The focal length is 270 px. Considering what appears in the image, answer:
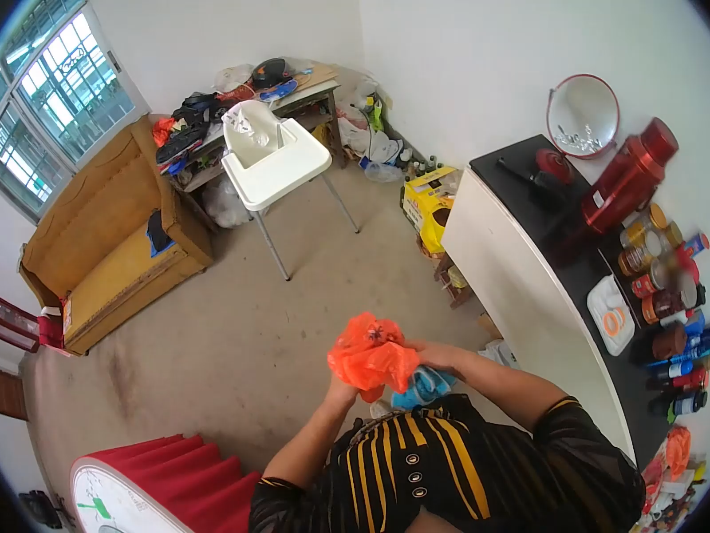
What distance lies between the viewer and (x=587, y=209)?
619 millimetres

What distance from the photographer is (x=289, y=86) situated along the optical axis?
3.931 ft

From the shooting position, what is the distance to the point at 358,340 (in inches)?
16.19

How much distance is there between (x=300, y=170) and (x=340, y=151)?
794 mm

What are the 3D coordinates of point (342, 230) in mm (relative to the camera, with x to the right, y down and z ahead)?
(-78, -219, 1637)

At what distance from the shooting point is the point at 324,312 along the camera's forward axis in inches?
57.30

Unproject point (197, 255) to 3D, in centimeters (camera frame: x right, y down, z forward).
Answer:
(-92.3, -5.7, 139.9)

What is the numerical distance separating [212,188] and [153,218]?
1.470 feet

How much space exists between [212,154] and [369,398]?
148.3 centimetres

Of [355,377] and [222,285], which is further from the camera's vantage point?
[222,285]

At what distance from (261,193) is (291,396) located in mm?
1011

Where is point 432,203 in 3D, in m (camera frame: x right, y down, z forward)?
(0.383, -0.308, 1.279)

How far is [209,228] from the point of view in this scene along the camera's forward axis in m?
1.59

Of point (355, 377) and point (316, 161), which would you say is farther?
point (316, 161)

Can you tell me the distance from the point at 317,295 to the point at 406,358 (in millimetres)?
1152

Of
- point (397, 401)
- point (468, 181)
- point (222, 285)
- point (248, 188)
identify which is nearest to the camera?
point (397, 401)

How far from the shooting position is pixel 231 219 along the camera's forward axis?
157.1 centimetres

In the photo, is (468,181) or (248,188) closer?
(468,181)

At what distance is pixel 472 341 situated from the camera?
1257mm

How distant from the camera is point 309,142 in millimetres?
1039

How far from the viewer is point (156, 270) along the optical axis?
130.1 centimetres

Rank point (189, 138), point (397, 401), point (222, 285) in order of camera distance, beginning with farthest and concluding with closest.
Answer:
point (222, 285) → point (189, 138) → point (397, 401)

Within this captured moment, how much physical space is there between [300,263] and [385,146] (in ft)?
3.24
